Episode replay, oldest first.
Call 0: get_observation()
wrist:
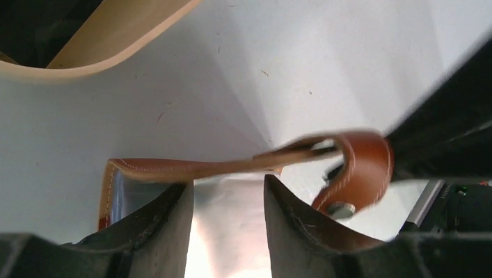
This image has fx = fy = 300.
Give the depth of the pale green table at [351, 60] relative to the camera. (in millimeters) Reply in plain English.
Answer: 228 millimeters from the camera.
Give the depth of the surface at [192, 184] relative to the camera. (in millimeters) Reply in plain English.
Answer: Roughly 137 millimeters from the viewpoint.
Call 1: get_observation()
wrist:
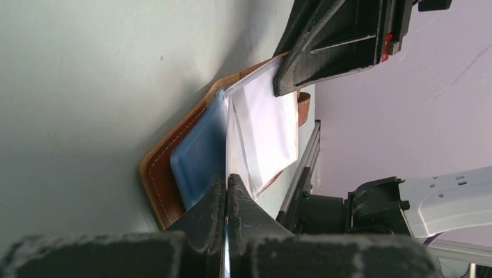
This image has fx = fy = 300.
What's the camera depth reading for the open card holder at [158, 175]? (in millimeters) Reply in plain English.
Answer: I'd say 121 millimeters.
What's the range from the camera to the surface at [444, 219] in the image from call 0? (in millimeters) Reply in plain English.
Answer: 323 millimeters.
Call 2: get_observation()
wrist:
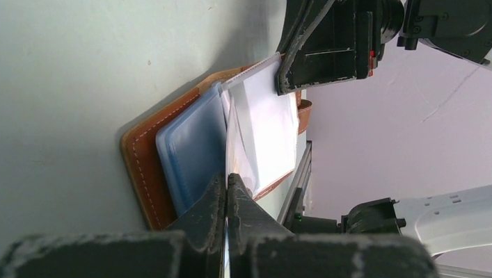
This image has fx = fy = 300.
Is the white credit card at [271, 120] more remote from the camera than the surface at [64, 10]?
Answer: Yep
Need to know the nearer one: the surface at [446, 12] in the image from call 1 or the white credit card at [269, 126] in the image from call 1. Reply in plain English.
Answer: Closer: the white credit card at [269, 126] in the image from call 1
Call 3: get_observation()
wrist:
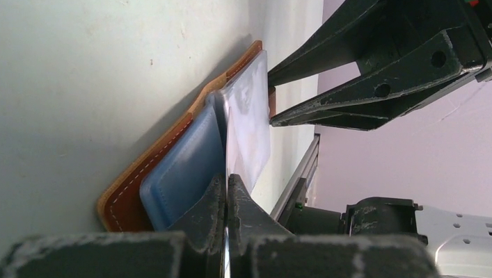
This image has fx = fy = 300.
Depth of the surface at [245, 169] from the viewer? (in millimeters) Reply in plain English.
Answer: Around 186 millimeters.
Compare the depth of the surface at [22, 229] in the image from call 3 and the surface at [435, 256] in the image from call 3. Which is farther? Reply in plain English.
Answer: That would be the surface at [435, 256] in the image from call 3.
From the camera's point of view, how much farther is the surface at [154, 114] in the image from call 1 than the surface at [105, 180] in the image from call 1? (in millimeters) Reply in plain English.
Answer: Something like 24 millimeters.
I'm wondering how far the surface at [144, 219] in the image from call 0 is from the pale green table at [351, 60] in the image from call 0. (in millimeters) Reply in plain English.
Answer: They're about 195 millimeters apart.
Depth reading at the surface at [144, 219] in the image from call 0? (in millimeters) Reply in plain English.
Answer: Close to 88 millimeters.
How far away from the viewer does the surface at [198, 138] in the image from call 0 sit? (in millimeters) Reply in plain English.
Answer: About 156 millimeters.
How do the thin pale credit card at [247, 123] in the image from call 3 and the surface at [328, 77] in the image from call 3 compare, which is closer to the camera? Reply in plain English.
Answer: The thin pale credit card at [247, 123] in the image from call 3 is closest.
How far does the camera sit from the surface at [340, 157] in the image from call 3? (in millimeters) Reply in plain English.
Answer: I'd say 679 millimeters.
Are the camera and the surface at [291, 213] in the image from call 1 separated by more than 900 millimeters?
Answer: Nope
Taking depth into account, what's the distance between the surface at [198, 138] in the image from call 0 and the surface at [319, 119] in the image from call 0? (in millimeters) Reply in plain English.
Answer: Roughly 95 millimeters.
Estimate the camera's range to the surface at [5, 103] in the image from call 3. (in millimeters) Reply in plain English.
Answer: It's 65 millimeters away.
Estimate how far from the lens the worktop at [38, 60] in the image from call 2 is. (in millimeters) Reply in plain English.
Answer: Roughly 72 millimeters.
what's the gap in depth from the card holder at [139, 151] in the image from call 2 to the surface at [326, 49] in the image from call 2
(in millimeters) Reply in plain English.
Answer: Around 125 millimeters deeper.
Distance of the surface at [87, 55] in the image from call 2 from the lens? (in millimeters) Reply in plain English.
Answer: Maybe 87 millimeters.
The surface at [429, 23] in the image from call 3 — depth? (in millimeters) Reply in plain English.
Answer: Somewhere near 165 millimeters.
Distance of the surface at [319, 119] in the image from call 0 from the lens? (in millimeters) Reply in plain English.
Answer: Roughly 211 millimeters.
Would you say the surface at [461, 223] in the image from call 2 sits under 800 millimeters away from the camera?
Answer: Yep
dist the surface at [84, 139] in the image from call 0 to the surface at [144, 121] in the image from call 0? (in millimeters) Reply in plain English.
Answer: ~27 millimeters
